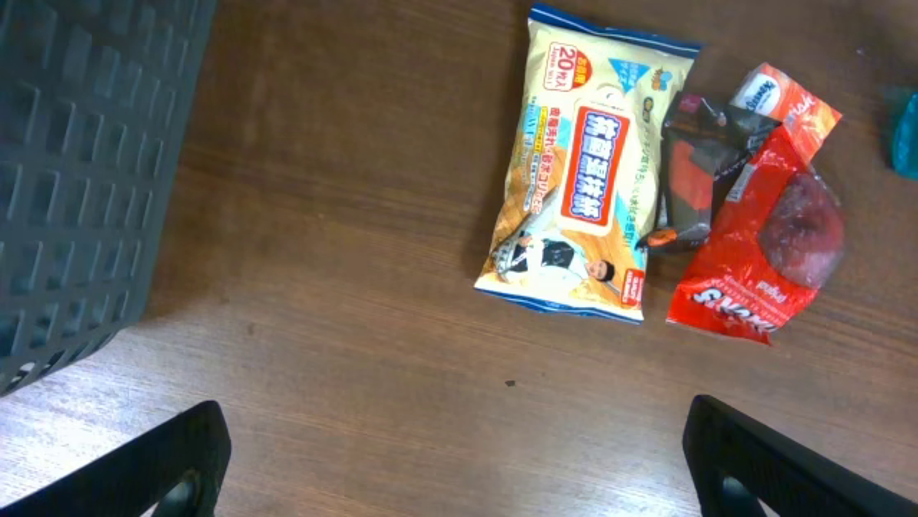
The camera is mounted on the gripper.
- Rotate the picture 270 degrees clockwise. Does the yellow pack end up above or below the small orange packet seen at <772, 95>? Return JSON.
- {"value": "below"}
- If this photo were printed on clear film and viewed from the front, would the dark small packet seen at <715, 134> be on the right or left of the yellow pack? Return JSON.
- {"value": "right"}
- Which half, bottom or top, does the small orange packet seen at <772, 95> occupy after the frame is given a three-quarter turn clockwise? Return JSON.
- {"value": "top"}
